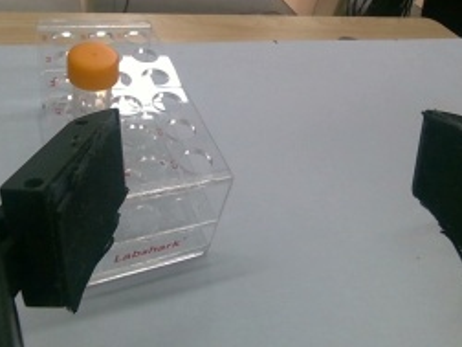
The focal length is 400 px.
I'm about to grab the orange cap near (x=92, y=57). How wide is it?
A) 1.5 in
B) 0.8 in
B
